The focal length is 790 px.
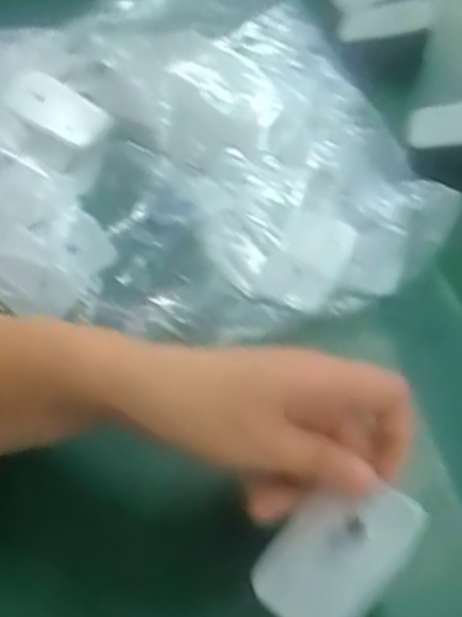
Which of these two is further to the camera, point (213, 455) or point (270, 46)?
point (270, 46)

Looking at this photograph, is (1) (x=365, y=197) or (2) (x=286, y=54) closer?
(1) (x=365, y=197)

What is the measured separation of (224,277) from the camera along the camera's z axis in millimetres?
459

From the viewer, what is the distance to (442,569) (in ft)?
1.133

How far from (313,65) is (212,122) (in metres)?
0.082

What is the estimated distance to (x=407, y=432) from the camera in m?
0.326

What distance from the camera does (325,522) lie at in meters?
0.322

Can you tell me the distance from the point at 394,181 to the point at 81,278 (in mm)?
184

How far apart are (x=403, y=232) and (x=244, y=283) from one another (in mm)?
92

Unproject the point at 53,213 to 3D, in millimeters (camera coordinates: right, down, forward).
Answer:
(-101, -54, 449)

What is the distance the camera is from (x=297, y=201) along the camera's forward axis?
48.4cm

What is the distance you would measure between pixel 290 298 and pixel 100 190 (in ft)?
0.460

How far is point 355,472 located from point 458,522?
0.258ft

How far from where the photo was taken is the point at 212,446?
306 mm

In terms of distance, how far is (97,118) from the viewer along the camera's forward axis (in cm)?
51.7

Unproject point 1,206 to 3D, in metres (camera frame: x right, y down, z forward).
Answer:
(-0.130, -0.058, 0.449)

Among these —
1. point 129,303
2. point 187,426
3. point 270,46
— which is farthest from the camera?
point 270,46

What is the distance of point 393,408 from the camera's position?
0.324 metres

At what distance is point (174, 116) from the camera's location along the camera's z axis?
52.7 centimetres

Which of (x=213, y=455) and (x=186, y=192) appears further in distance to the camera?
(x=186, y=192)

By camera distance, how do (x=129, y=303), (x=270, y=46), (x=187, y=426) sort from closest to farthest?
1. (x=187, y=426)
2. (x=129, y=303)
3. (x=270, y=46)

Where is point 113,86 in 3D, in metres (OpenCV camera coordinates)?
(-0.077, -0.145, 0.530)

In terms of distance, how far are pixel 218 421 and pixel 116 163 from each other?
9.84 inches
